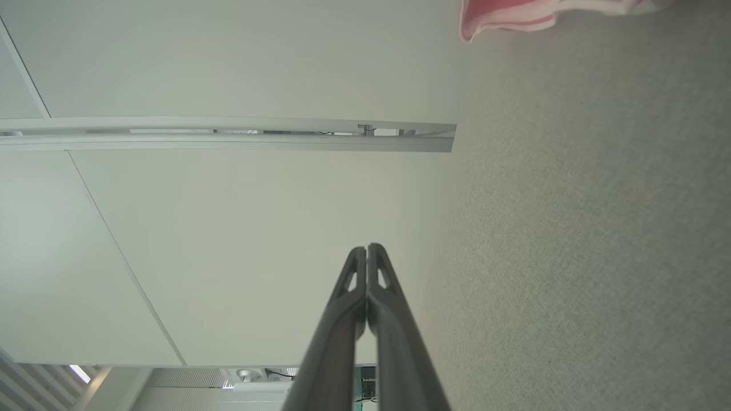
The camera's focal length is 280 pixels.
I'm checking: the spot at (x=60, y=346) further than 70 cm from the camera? yes
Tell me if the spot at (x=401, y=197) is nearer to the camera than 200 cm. yes
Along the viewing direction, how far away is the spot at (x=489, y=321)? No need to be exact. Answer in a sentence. Relative to the camera, the spot at (x=489, y=321) sits at a depth of 25 cm.
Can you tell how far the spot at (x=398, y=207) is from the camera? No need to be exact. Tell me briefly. The spot at (x=398, y=207) is at a depth of 78 cm.
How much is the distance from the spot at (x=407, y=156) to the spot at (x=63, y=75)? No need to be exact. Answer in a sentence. Going straight from the spot at (x=407, y=156) to the spot at (x=63, y=75) covers 80 cm.
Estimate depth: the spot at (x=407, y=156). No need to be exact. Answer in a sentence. The distance from the camera to the spot at (x=407, y=156) comes out to 70 cm.
